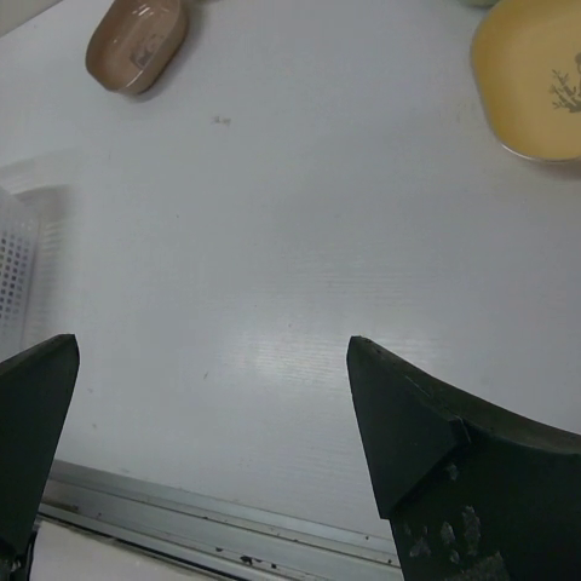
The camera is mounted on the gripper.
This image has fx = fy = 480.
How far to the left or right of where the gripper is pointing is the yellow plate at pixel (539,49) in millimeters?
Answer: Right by 235 millimeters
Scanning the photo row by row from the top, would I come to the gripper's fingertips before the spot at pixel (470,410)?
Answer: Yes
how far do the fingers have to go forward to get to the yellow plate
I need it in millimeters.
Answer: 281 millimeters
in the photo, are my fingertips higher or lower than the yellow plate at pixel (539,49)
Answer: Lower
